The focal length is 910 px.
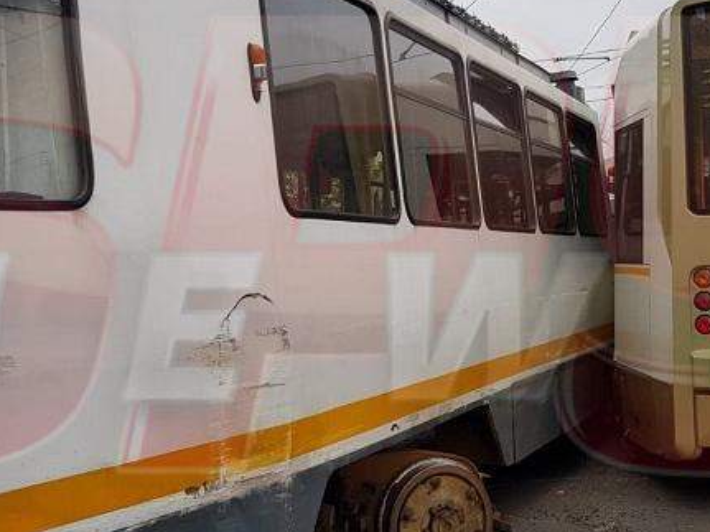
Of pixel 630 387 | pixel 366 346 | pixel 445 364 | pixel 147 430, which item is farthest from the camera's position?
pixel 630 387

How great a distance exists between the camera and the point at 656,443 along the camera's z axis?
20.4 ft

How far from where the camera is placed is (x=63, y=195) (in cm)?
249

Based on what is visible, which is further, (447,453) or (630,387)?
(630,387)

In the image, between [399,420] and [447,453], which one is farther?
[447,453]

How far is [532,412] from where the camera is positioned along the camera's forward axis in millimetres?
5833

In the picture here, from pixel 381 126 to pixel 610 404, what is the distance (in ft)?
15.8

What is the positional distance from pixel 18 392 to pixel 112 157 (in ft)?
2.32

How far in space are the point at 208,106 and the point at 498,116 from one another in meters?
3.19

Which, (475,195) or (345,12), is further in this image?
(475,195)

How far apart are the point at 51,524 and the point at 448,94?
11.0 ft

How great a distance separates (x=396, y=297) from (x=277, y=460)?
3.49 feet

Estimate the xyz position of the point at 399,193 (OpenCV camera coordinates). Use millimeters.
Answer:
(204, -333, 4183)

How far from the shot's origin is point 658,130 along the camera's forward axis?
6155 mm

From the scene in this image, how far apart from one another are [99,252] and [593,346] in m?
5.53

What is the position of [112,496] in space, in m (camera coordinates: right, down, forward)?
(-0.68, 0.65, 2.59)

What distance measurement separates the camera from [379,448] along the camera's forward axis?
3943 millimetres

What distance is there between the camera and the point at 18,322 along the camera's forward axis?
2322mm

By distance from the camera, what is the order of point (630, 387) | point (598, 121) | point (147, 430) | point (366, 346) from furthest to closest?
point (598, 121) > point (630, 387) > point (366, 346) > point (147, 430)

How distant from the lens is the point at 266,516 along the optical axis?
10.4 feet

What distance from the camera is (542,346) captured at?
601 centimetres

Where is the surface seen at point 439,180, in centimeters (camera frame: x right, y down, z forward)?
(43, -44, 468)

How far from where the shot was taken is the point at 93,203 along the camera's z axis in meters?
2.53
